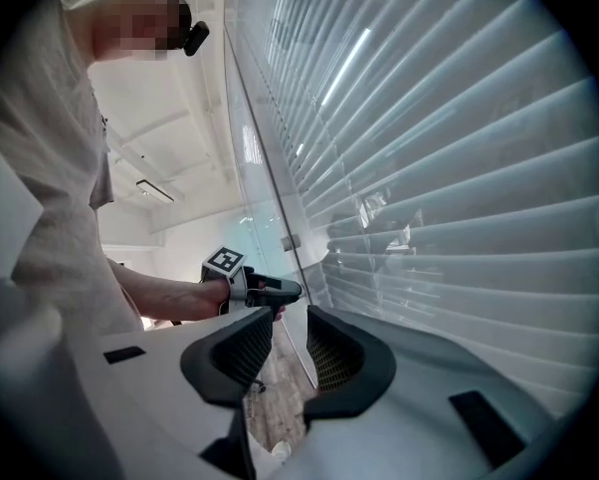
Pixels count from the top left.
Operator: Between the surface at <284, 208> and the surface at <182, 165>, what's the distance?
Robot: Around 409 centimetres.
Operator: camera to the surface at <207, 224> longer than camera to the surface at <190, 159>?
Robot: Yes.
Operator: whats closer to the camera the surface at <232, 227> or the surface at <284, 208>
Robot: The surface at <284, 208>.
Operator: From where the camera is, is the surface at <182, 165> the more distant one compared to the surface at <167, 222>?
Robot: No.
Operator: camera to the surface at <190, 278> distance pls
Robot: Around 379 centimetres.
